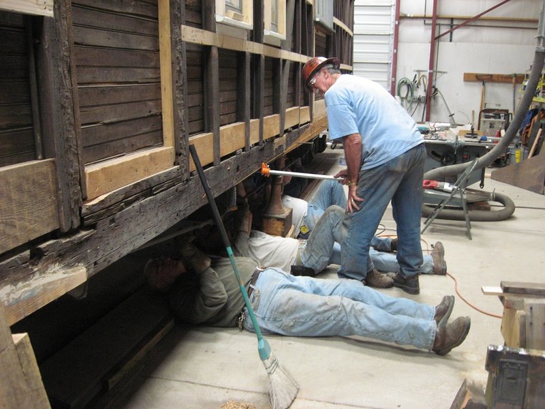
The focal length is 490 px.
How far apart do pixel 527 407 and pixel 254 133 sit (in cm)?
290

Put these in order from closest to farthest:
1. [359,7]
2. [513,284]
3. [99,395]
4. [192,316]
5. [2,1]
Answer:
[2,1] < [513,284] < [99,395] < [192,316] < [359,7]

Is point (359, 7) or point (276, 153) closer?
point (276, 153)

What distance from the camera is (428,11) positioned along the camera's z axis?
1390 centimetres

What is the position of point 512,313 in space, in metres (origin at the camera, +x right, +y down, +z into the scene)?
(1.02, 0.46, 2.10)

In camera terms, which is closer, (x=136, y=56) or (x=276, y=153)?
(x=136, y=56)

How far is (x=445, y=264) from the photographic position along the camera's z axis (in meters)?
4.74

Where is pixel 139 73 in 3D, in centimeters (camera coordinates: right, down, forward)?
(-65, -64, 244)

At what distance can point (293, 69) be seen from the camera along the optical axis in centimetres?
547

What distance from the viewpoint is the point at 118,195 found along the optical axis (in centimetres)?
220

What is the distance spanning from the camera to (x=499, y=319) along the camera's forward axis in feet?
12.5

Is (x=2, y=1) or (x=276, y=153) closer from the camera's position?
(x=2, y=1)

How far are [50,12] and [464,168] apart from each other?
5.79m

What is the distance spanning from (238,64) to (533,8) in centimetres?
1281

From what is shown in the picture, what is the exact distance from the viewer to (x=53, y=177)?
179 centimetres

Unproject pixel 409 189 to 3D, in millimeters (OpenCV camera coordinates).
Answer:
(1156, -123, 4164)

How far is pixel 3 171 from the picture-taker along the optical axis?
1.54 meters

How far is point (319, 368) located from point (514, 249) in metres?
3.40

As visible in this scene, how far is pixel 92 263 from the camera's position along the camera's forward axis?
6.72 ft

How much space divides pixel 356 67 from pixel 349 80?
1142 centimetres

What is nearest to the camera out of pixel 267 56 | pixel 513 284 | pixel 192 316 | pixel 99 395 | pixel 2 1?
pixel 2 1

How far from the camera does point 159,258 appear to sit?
11.9 ft

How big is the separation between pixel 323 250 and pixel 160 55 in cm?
237
